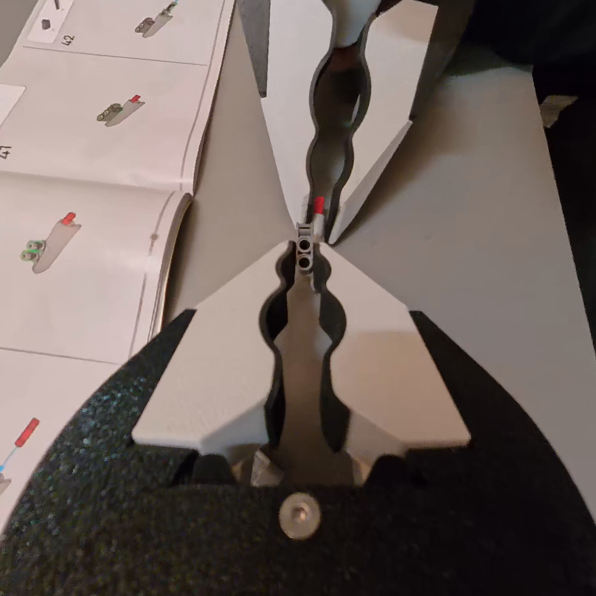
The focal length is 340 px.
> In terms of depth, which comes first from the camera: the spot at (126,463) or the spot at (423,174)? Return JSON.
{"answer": "spot at (126,463)"}
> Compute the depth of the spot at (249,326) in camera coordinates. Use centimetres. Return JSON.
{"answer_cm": 9.1}
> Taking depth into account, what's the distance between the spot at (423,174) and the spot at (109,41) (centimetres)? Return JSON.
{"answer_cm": 21.5}
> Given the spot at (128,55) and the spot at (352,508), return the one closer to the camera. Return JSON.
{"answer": "spot at (352,508)"}
